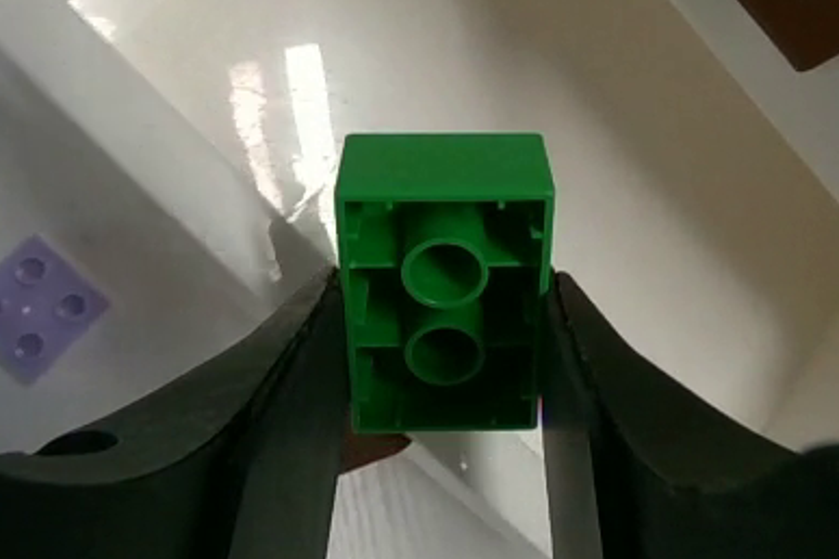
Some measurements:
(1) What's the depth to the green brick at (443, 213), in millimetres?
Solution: 128
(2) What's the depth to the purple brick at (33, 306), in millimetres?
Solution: 253
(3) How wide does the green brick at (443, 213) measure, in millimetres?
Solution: 32
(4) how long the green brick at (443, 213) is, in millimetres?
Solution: 49
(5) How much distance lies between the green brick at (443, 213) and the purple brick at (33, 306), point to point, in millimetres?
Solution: 183
